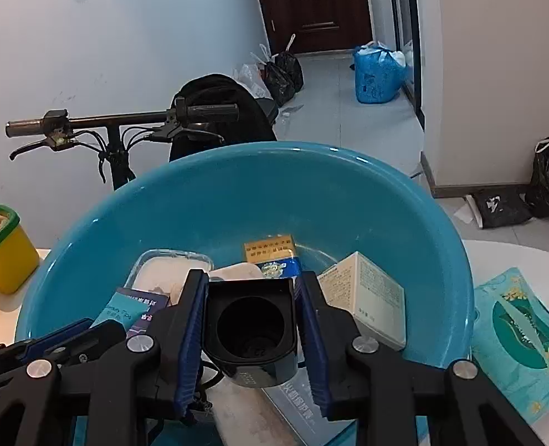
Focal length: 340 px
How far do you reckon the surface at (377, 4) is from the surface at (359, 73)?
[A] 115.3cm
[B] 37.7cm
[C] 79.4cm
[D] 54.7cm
A

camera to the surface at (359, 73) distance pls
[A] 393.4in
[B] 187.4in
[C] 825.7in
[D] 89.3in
D

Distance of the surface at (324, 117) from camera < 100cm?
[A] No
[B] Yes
A

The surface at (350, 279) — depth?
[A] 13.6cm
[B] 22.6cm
B

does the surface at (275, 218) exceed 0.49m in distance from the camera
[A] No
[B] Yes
A

